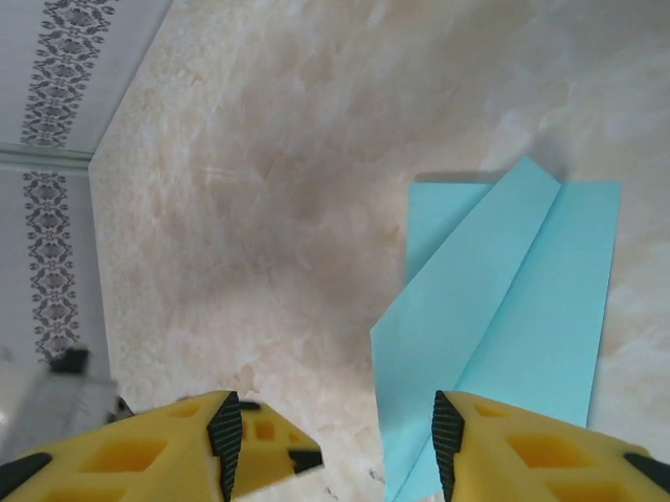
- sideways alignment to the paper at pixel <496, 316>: Right 77 millimeters.
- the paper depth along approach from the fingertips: 95 millimeters.
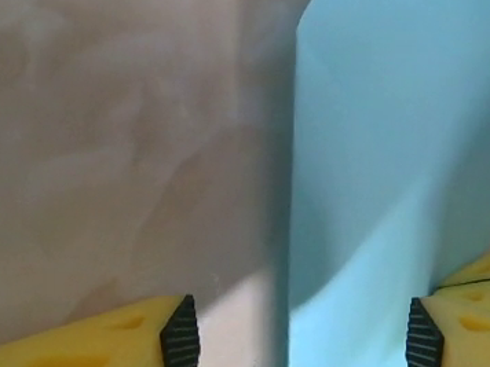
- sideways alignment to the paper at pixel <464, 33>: Right 40 millimeters.
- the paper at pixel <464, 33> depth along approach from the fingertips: 60 millimeters.
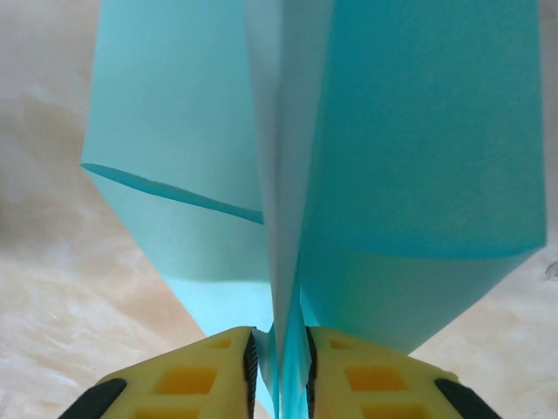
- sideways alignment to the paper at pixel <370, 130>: Right 23 millimeters.
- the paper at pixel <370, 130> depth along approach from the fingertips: 18 millimeters.
